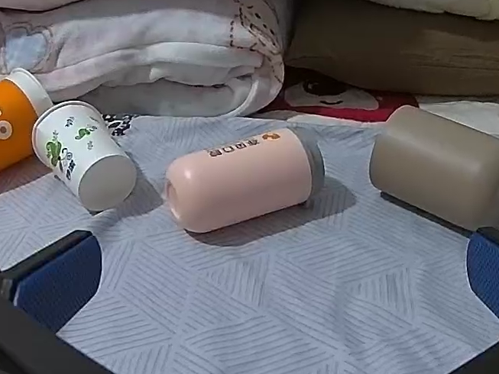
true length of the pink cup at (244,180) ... 122 mm.
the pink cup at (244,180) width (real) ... 59 mm.
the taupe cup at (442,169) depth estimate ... 416 mm.
